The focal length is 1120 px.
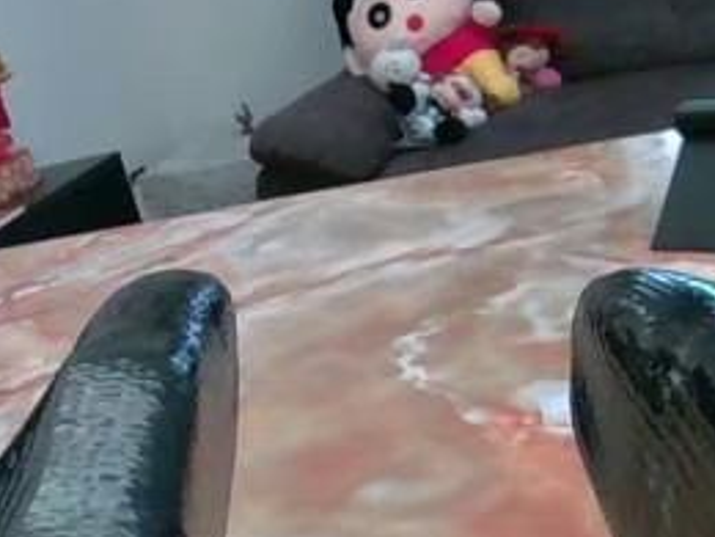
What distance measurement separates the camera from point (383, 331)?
59.0 cm

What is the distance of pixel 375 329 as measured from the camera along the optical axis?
0.598 meters

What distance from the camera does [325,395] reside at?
0.533 meters

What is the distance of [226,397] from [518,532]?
0.319 meters

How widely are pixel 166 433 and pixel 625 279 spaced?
0.042 metres

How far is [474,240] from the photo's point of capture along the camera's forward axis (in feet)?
2.271

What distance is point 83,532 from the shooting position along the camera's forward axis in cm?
5.8

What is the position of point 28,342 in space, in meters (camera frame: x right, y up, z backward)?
(-0.223, -0.050, -0.730)

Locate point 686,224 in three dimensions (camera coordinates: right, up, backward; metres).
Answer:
(0.167, 0.021, -0.596)

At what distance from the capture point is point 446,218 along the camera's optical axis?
74.8cm

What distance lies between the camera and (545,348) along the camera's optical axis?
1.719 feet

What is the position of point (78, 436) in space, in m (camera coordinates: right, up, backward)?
(-0.017, -0.010, -0.064)

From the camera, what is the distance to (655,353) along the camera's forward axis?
8.0cm

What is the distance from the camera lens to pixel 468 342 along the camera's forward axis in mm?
552

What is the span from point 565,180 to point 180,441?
0.714 meters
